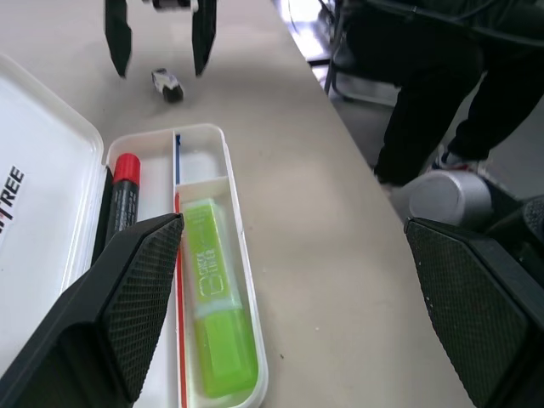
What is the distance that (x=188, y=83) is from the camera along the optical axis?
1.058 feet

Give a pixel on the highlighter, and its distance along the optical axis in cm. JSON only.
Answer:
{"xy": [217, 315], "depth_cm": 16.5}

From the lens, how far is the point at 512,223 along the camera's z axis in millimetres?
338

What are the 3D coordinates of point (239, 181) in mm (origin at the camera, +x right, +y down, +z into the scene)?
(-23, -18, 241)

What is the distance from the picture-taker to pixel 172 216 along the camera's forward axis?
0.098 metres

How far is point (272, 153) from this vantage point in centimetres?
26.0

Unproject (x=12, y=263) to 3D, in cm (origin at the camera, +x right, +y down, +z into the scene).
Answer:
(-12.1, 2.7, 15.5)

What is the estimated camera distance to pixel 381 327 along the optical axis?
0.570ft

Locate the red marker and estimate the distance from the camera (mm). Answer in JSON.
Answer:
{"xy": [123, 200], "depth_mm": 215}

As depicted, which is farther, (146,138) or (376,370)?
(146,138)

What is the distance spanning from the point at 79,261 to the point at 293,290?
0.120 m

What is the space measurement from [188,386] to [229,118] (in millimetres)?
207

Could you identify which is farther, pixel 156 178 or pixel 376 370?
pixel 156 178

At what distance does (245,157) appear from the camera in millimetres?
256

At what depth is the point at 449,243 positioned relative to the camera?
79mm

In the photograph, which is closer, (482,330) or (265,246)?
(482,330)

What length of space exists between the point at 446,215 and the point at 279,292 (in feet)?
0.907

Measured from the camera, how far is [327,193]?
23.4 centimetres

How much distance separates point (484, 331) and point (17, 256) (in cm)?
18.8
